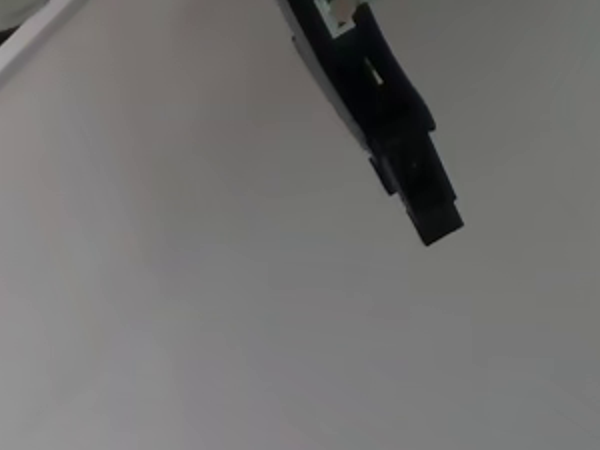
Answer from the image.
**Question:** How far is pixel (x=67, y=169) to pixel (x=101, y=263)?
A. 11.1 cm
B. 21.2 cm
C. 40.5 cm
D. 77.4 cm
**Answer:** A.

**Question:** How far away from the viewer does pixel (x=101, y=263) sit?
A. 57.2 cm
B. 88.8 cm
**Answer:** B.

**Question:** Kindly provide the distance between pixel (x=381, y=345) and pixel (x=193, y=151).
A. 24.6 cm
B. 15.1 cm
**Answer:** A.

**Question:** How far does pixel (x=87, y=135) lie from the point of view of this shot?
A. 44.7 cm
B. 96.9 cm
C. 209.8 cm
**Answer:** B.

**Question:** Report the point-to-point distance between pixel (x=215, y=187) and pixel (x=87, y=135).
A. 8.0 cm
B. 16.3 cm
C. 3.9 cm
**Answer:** B.

